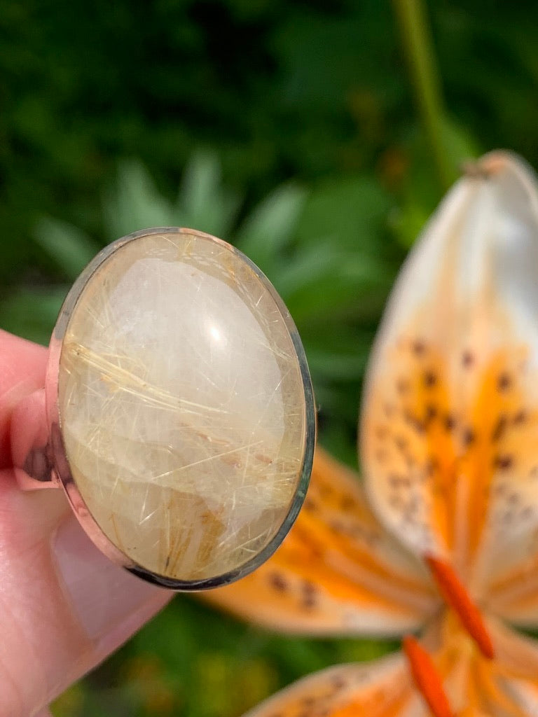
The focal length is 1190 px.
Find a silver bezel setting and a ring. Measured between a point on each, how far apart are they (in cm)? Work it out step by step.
Silver bezel setting: pixel (58, 445), depth ≈ 9.6 cm
Ring: pixel (177, 411), depth ≈ 9.7 cm
Offset in the image plane ≈ 1.0 cm
Depth offset = 9.7 - 9.6 = 0.1 cm
Total distance = sqrt(offset in the image plane^2 + depth offset^2) = sqrt(1.0^2 + 0.1^2) = 1.0 cm
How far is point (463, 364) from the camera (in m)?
0.140
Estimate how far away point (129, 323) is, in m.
0.098
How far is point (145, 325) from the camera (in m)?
0.098
